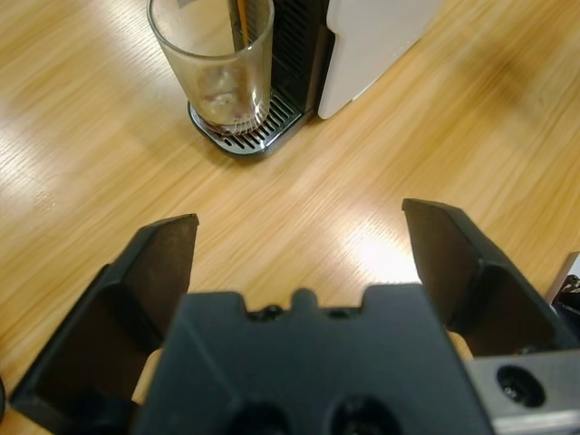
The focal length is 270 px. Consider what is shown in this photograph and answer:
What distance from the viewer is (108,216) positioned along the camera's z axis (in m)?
0.230

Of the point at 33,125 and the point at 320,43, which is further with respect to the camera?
the point at 33,125

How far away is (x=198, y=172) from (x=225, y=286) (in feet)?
0.349

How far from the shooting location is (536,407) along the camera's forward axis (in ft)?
0.142

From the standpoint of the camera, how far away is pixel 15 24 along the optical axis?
0.257 meters

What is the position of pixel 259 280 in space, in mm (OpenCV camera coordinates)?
(-31, 39, 232)

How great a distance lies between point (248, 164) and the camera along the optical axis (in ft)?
0.827

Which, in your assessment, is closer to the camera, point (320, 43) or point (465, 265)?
point (465, 265)

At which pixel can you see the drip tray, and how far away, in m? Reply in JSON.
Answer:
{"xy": [246, 136], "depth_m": 0.232}

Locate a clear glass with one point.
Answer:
(213, 63)

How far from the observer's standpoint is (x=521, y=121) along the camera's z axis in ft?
0.960

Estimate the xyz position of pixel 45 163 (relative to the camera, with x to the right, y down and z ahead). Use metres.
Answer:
(-0.221, -0.063, 0.233)

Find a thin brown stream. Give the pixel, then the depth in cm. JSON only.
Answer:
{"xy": [242, 22], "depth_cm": 20.0}

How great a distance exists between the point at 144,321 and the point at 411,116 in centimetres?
30.0

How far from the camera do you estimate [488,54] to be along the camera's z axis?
0.308 m

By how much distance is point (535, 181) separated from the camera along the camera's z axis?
0.278m

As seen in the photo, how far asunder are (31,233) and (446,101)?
1.358ft

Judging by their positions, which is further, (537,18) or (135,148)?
(537,18)

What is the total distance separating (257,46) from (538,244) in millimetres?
309

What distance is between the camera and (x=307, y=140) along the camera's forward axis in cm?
26.3
